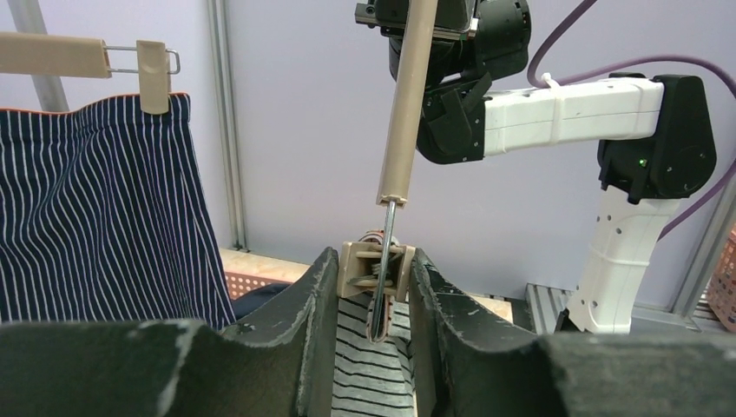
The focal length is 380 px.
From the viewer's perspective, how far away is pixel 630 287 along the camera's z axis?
0.447 m

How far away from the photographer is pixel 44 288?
1.078 ft

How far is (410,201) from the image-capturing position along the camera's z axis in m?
0.851

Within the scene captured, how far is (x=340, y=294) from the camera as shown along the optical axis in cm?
13.8

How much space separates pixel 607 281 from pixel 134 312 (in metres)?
0.530

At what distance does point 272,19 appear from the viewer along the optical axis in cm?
78.2

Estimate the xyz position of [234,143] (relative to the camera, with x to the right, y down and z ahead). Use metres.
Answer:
(-0.336, -0.156, 0.901)

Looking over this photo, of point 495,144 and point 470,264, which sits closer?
point 495,144

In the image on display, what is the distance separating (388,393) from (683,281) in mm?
841

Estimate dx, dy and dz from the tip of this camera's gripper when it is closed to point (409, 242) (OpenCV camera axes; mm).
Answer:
(83, 62, 741)

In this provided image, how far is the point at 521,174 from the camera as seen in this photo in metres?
0.768

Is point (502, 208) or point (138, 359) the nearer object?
point (138, 359)

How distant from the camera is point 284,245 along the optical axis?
3.240ft

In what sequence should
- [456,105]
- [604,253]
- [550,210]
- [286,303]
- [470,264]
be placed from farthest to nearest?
1. [470,264]
2. [550,210]
3. [604,253]
4. [456,105]
5. [286,303]

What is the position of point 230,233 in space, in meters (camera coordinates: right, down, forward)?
(-0.379, 0.065, 0.987)

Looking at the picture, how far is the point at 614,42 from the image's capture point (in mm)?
642

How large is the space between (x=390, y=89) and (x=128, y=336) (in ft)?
2.580

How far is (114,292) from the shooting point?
0.362 meters

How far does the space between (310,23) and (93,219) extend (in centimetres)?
59.1

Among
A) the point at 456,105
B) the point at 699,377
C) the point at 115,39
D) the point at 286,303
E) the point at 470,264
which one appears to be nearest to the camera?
the point at 699,377

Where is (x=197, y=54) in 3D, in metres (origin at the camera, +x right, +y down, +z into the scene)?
(-0.369, -0.321, 0.776)

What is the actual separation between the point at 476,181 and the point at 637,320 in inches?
16.42

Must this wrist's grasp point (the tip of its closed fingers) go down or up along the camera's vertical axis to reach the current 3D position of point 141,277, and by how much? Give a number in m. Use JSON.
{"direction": "down", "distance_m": 0.050}

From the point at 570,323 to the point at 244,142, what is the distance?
0.774m

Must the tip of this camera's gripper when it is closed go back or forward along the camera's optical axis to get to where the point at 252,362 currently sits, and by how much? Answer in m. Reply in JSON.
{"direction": "back", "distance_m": 0.102}

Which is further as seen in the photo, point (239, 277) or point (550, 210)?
point (550, 210)

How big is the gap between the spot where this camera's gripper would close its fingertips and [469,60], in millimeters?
253
